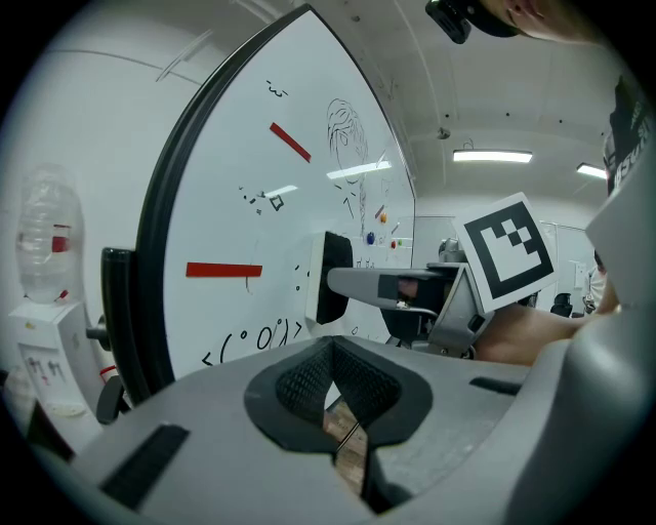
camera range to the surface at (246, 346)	0.129 metres.
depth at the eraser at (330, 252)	0.189 metres.
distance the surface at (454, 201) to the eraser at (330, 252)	3.556 metres.
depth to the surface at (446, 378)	0.046 metres.
